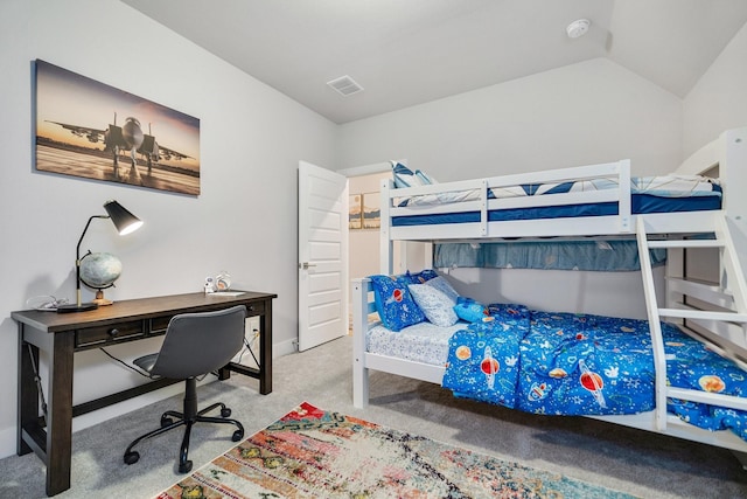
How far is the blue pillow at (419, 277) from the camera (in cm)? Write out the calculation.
Opposite edges: (406, 278), (437, 274)
Physical size: about 25.9 cm
Size in the image = sqrt((437 - 406)^2 + (278 - 274)^2) = 31 px
Focal length: about 330 px
Depth = focal length * physical size / size in the image = 330 * 25.9 / 31 = 275.7 cm
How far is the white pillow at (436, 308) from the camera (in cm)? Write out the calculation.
Opposite edges: (418, 284), (452, 325)
Physical size: about 37.6 cm
Size in the image = sqrt((452 - 418)^2 + (325 - 284)^2) = 53 px
Depth = focal length * physical size / size in the image = 330 * 37.6 / 53 = 234.1 cm
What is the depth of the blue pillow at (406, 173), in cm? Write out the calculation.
Opposite edges: (394, 181), (422, 181)
Physical size: about 21.2 cm
Size in the image = 422 - 394 = 28 px
Depth = focal length * physical size / size in the image = 330 * 21.2 / 28 = 249.9 cm
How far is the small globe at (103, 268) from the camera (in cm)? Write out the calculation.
Opposite edges: (79, 269), (122, 269)
Physical size: about 23.8 cm
Size in the image = 122 - 79 = 43 px
Depth = focal length * physical size / size in the image = 330 * 23.8 / 43 = 182.7 cm
